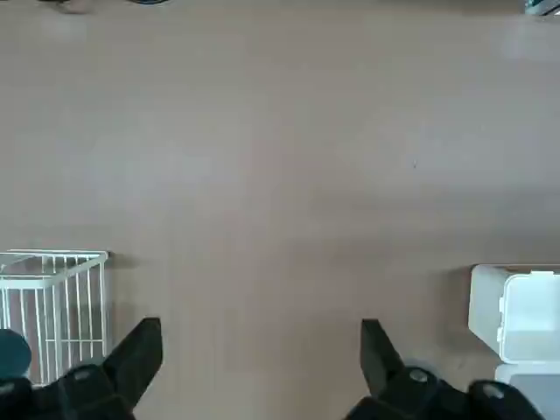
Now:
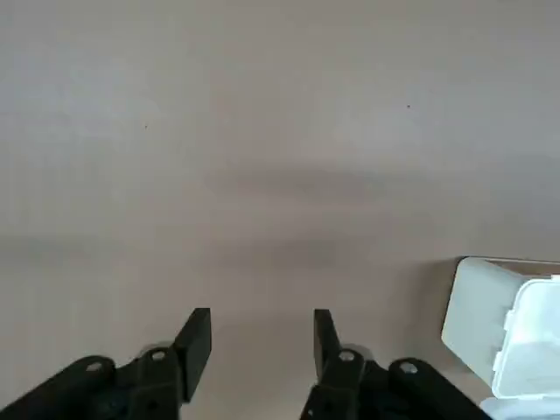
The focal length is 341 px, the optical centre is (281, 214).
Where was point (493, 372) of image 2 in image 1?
[498, 342]
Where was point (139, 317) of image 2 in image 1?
[255, 315]
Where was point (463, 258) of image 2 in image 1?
[476, 265]
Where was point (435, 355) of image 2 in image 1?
[466, 342]
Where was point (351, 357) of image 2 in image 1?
on the gripper
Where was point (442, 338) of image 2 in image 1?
[469, 327]
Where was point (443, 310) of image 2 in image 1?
[466, 306]
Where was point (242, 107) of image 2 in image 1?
[306, 183]
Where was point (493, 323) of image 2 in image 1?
[495, 309]
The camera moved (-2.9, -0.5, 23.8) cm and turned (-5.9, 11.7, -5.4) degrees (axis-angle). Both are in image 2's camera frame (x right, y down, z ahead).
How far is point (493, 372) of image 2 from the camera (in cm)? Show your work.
In image 1: (498, 342)
Lens distortion: small
Corrected for the turn = (498, 342) rotated by (5.9, -11.7, 5.4) degrees = (396, 308)
Disparity in x = 396 - 493 = -97 px
Pixels from centre = 396 - 281 = 115 px
Depth = (focal length * move right - pixels from centre * move ahead) / disparity = (341 * (-2.9) - 115 * 23.8) / (-97) = (-988.9 - 2737) / (-97) = -3725.9 / (-97) = 38.4 cm
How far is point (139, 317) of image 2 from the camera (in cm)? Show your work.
In image 1: (255, 315)
Lens distortion: small
Corrected for the turn = (255, 315) rotated by (5.9, -11.7, 5.4) degrees = (176, 275)
Disparity in y = 275 - 317 = -42 px
Pixels from centre = 275 - 214 = 61 px
Depth = (focal length * move down - pixels from centre * move ahead) / disparity = (341 * (-0.5) - 61 * 23.8) / (-42) = (-170.5 - 1451.8) / (-42) = -1622.3 / (-42) = 38.6 cm
